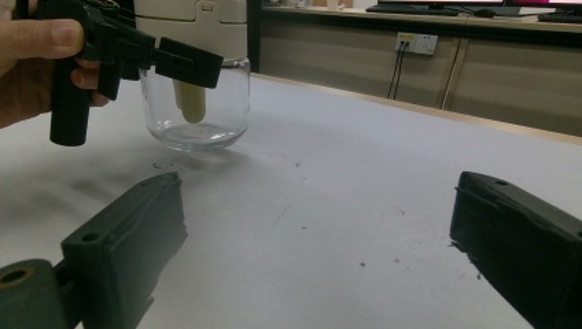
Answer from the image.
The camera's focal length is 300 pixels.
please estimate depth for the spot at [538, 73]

Approximately 1.192m

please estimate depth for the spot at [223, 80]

Approximately 0.218m

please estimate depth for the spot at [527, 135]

Approximately 0.355m

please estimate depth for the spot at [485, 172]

Approximately 0.278m

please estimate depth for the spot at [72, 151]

Approximately 0.296m

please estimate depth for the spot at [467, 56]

Approximately 1.288m

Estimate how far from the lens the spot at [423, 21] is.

Approximately 1.295m

